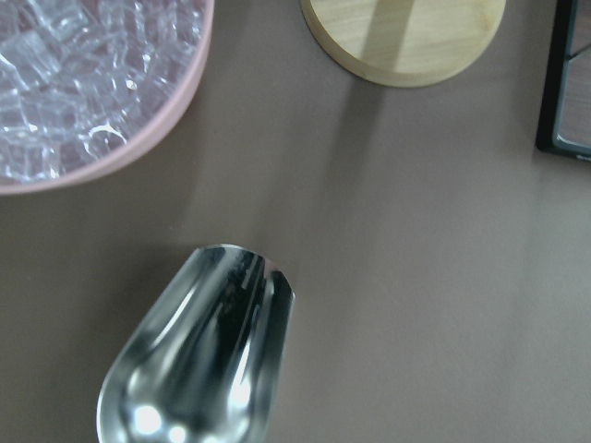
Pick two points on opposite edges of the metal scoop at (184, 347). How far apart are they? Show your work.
Actual size ≈ 9.3 cm
Edges: (131, 337), (279, 365)
Size in pixels = sqrt((279 - 131)^2 + (365 - 337)^2) = 151 px
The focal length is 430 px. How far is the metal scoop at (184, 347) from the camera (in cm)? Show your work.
Depth = focal length * actual size / size in pixels = 430 * 9.3 / 151 = 26.5 cm
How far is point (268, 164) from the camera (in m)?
0.302
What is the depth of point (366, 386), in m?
0.296
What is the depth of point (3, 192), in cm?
19.9
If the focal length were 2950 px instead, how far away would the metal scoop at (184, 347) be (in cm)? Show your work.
Depth = focal length * actual size / size in pixels = 2950 * 9.3 / 151 = 181.7 cm
